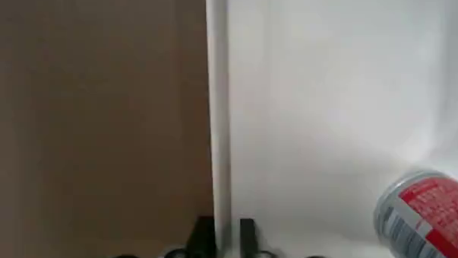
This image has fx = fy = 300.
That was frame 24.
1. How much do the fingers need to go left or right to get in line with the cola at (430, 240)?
3.2 in to the right
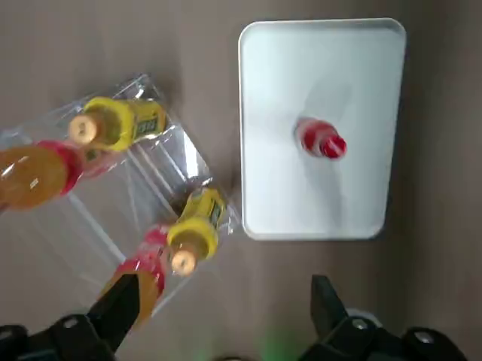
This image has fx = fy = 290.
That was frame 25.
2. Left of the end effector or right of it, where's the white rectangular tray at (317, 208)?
right
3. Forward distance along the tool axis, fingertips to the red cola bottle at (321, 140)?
roughly 8.7 in
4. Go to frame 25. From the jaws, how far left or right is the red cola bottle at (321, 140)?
4.1 in to the right
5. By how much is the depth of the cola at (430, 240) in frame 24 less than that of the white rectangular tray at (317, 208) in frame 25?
17.5 in
